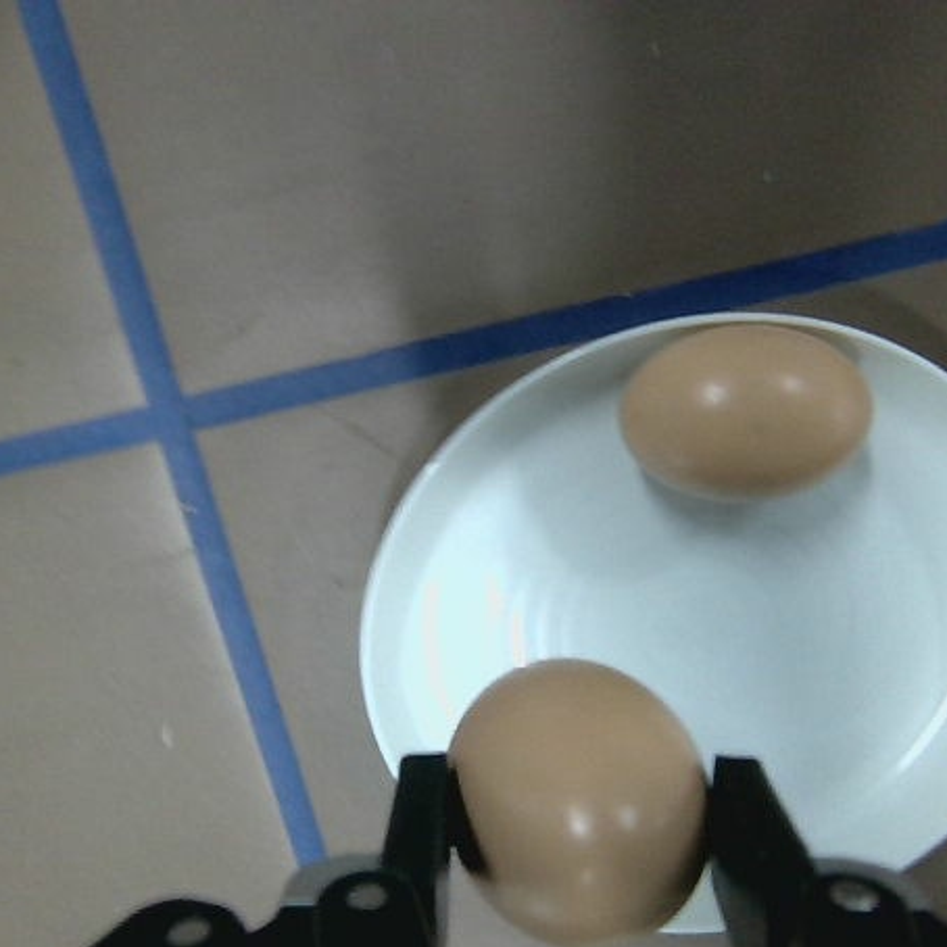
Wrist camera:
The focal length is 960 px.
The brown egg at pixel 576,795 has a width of 4cm.
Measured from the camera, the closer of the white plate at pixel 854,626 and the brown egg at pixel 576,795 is the brown egg.
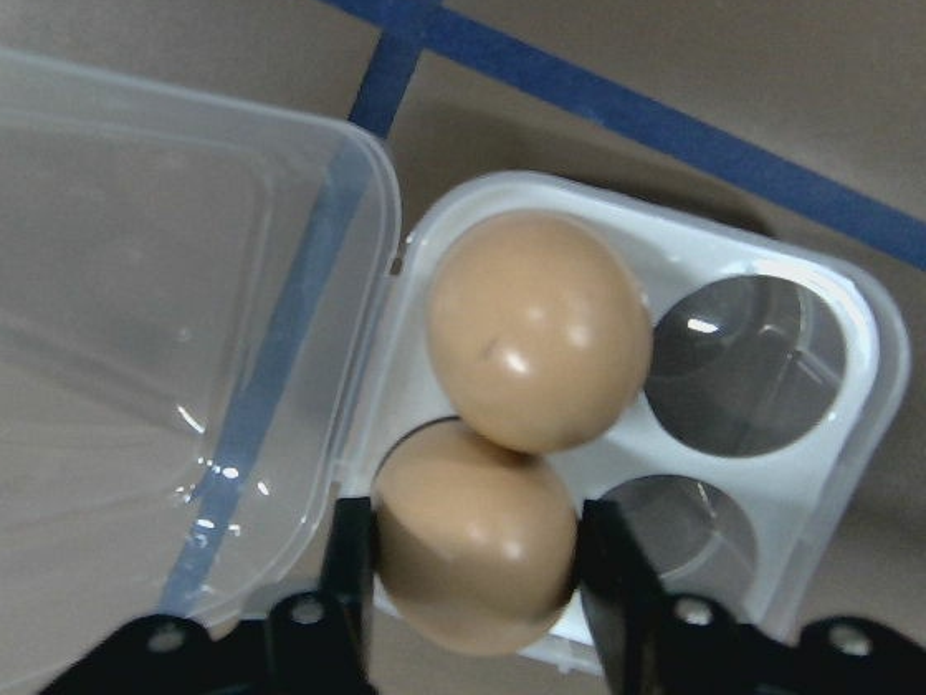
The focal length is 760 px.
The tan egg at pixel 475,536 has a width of 4cm.
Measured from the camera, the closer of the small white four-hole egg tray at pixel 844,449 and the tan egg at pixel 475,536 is the tan egg.
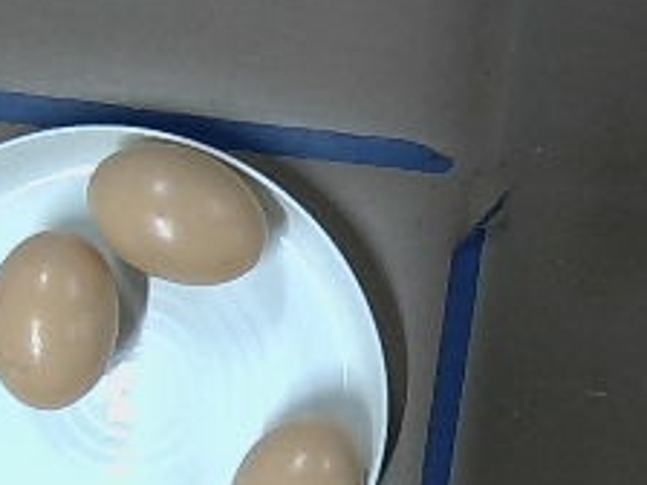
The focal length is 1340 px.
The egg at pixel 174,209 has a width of 6cm.
